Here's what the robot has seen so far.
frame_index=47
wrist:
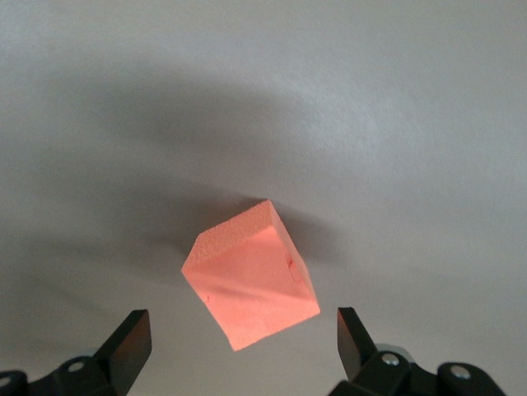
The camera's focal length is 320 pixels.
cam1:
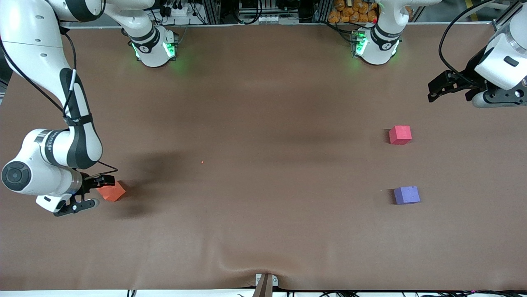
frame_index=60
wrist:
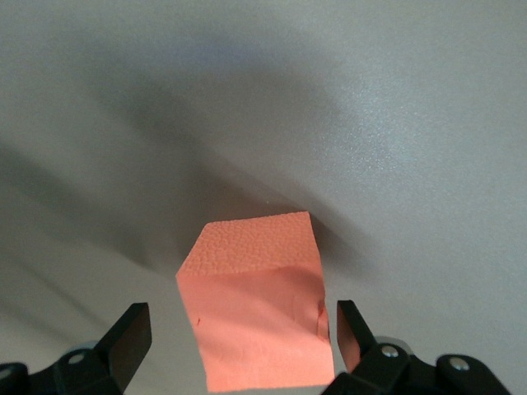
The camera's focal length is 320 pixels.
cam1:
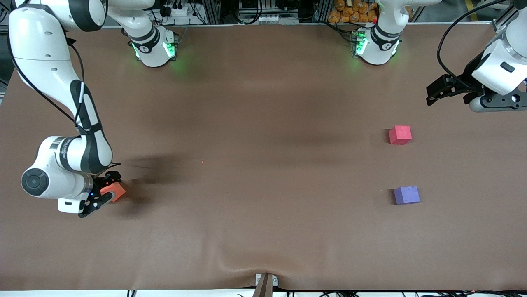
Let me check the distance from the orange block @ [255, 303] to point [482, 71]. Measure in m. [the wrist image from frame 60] 0.158 m
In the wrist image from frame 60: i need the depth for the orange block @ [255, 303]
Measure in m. 0.131 m
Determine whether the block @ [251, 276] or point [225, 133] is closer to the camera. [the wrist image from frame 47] The block @ [251, 276]
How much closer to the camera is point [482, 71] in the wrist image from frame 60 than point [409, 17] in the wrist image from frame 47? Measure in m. 0.046 m
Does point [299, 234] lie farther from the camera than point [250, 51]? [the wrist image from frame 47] Yes
